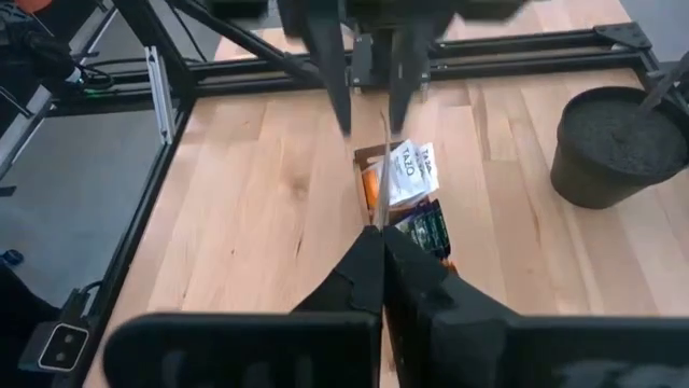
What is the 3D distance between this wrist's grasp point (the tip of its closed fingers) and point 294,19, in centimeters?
14.1

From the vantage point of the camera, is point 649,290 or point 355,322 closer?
point 355,322

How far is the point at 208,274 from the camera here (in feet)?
1.457

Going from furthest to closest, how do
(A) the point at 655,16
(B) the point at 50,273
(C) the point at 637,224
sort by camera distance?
1. (B) the point at 50,273
2. (A) the point at 655,16
3. (C) the point at 637,224

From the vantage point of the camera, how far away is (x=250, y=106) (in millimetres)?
606

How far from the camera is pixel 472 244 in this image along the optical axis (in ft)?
1.361

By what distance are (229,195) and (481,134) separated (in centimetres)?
37.4

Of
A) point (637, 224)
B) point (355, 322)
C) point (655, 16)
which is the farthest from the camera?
point (655, 16)

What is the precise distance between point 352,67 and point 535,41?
299mm

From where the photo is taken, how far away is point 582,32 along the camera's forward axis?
0.557 m

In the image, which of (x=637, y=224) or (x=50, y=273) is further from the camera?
(x=50, y=273)

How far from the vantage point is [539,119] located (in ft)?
1.640

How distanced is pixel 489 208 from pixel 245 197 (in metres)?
0.329

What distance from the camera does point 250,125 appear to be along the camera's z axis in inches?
22.87

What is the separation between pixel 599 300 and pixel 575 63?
0.366 m

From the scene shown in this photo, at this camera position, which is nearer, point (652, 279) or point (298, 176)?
point (652, 279)

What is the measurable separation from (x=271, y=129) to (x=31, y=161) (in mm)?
2013

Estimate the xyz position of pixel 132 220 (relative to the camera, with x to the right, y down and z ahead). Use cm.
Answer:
(-30.6, 4.0, 50.4)

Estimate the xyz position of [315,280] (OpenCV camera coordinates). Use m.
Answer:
(-0.033, 0.105, 0.419)

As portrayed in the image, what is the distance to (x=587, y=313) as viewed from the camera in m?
0.358

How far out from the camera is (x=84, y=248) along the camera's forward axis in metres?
1.501

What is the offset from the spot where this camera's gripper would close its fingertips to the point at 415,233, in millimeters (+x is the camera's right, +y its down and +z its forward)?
(66, 25, 270)

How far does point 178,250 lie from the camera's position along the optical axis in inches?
18.50

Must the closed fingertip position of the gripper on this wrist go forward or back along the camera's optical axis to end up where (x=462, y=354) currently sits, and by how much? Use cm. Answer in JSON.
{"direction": "back", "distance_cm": 5.7}

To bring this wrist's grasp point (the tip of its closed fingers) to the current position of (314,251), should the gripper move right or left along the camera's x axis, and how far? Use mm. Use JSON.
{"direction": "left", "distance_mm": 47}

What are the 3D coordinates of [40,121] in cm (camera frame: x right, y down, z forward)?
(-178.5, -42.1, 203.6)

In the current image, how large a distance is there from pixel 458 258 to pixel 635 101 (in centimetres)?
26.2
